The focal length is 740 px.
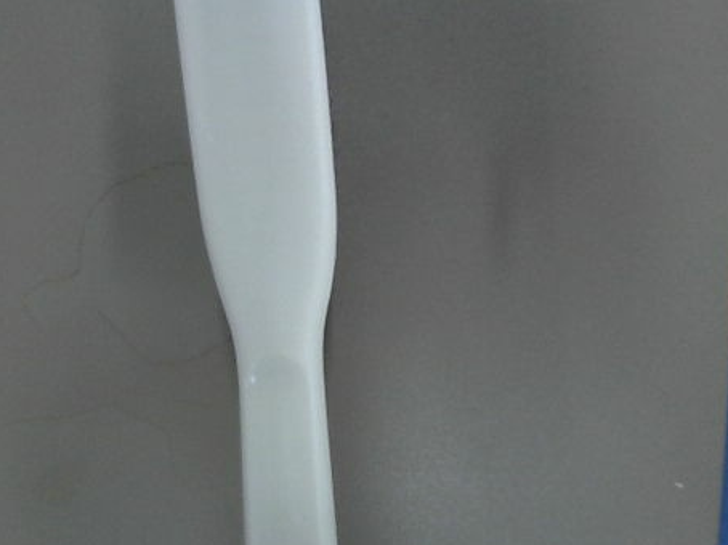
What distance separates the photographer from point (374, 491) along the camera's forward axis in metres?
0.265

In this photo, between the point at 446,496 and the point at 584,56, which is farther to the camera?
the point at 446,496

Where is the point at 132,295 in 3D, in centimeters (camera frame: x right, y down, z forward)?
(-8.0, 0.8, 25.4)

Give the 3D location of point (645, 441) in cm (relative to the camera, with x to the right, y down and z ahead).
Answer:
(9.7, 5.8, 26.5)

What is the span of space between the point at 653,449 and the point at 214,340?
0.157 m

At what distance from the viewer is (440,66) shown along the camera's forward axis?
0.245 m

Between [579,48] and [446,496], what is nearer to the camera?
[579,48]

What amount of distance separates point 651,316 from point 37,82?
0.732 feet

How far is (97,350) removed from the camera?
25.7 centimetres

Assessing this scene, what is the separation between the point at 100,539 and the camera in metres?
0.266

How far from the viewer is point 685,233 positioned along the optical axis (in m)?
0.254

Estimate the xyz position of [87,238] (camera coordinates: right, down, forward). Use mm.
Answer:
(-95, -12, 251)

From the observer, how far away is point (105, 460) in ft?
0.861

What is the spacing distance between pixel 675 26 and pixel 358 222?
123mm

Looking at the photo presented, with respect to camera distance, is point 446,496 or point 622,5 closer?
point 622,5

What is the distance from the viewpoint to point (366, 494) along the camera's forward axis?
0.266 m

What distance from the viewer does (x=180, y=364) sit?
0.258 meters

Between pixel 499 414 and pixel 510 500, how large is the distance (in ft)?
0.103

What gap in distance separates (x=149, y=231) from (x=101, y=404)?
6.4 centimetres

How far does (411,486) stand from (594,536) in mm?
66

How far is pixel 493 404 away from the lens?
0.262 m
